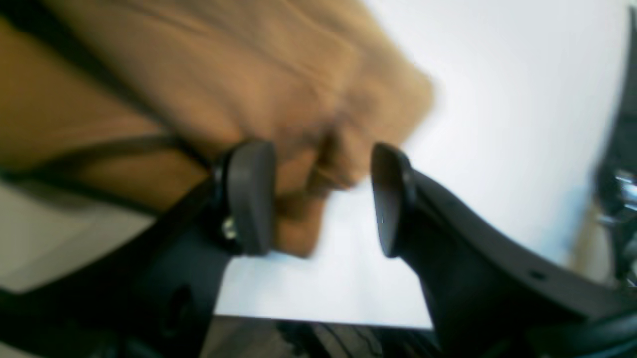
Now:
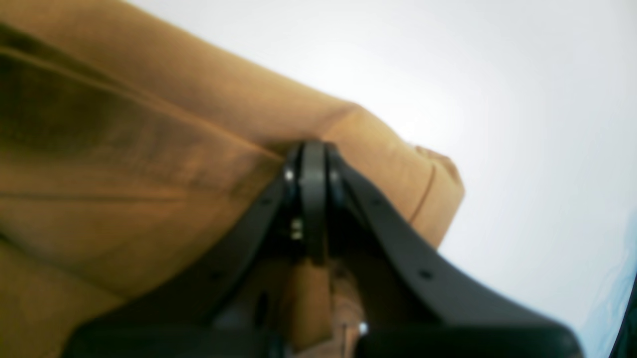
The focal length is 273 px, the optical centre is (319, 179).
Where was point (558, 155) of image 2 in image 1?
[493, 92]
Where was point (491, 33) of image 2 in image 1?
out of view
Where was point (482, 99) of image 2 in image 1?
[440, 27]
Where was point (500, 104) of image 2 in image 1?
[453, 35]
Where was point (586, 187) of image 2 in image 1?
[513, 125]
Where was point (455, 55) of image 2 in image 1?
out of view
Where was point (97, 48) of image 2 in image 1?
out of view
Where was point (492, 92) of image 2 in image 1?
[448, 22]
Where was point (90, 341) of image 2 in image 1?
on the gripper
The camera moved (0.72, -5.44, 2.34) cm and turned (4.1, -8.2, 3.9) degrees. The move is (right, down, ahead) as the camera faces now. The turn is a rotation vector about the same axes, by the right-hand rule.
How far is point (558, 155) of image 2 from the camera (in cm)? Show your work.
Same point in image 1: (493, 92)
Lens distortion: small
Corrected for the turn = (493, 92) rotated by (-4.1, 8.2, -3.9) degrees = (542, 91)
Disparity in y = 91 - 155 = -64 px
Pixels from centre = 91 - 179 = -88 px
Depth = (focal length · move down - pixels from centre · move ahead) / disparity = (273 · (-5.44) - (-88) · 2.34) / (-64) = (-1485.12 - (-205.92)) / (-64) = -1279.2 / (-64) = 20.0 cm
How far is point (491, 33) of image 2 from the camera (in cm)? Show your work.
Same point in image 1: out of view, so can't triangulate
Depth by eye ≈ 16.7 cm
